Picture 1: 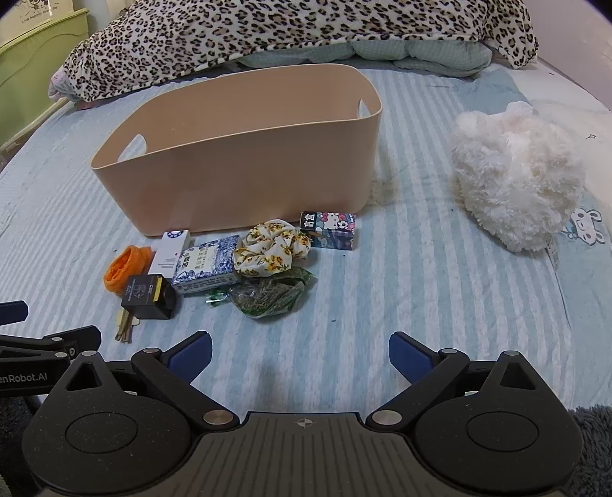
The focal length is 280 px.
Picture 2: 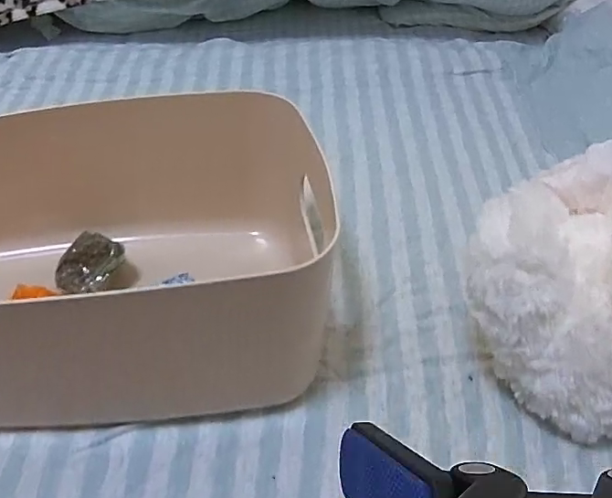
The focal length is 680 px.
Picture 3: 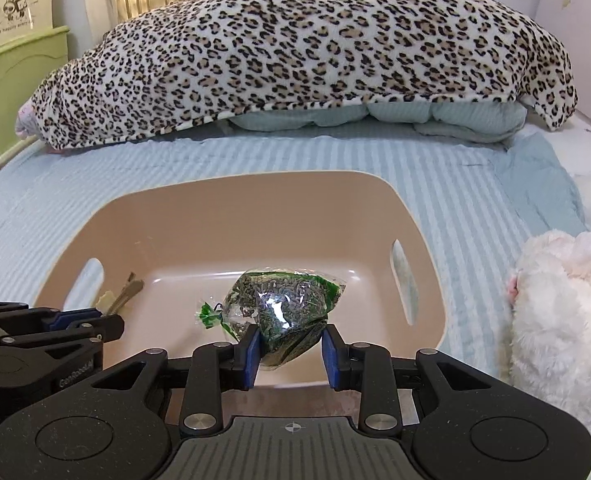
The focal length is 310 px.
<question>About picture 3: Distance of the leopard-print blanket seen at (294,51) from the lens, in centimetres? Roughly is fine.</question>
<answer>Maybe 50 cm.</answer>
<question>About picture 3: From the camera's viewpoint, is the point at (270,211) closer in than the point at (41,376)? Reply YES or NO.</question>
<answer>NO.</answer>
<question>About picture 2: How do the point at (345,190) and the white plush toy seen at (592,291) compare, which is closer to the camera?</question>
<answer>The nearer one is the white plush toy seen at (592,291).</answer>
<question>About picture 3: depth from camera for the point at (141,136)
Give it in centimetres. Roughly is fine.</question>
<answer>Estimated at 64 cm.</answer>
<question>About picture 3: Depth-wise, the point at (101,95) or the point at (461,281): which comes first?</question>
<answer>It looks like the point at (461,281) is nearer.</answer>
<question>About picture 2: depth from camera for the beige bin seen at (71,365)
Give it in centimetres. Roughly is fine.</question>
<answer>Approximately 33 cm.</answer>
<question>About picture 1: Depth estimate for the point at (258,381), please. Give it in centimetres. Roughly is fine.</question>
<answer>21 cm from the camera.</answer>
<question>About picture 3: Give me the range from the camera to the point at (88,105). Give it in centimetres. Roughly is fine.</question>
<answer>61 cm from the camera.</answer>
